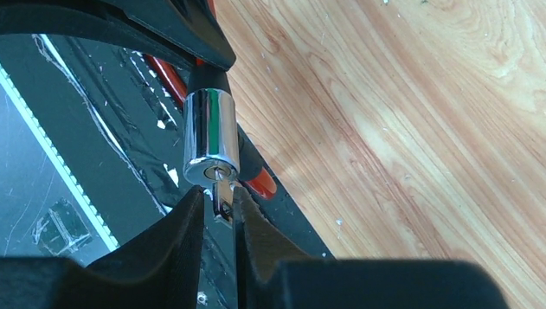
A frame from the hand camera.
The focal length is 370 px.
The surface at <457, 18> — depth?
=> 0.260 m.
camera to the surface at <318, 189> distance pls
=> 0.287 m.
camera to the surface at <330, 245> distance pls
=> 0.291 m.
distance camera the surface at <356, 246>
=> 0.288 m.
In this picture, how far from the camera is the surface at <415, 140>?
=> 0.273 m.
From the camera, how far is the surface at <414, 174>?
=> 0.276 m.
